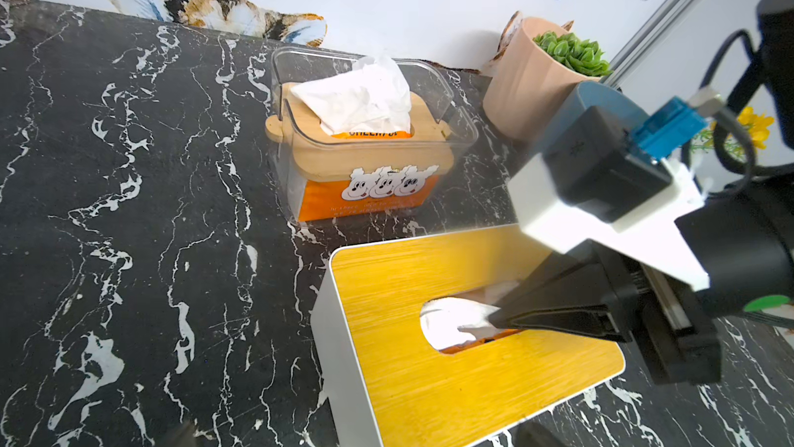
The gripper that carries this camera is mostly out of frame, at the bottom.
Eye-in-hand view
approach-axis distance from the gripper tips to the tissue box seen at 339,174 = 21.5 cm.
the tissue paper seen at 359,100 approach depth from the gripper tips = 24.0 cm.
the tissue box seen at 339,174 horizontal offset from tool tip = Left 1.8 cm.
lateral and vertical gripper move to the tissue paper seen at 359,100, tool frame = Left 0.1 cm and up 7.0 cm.
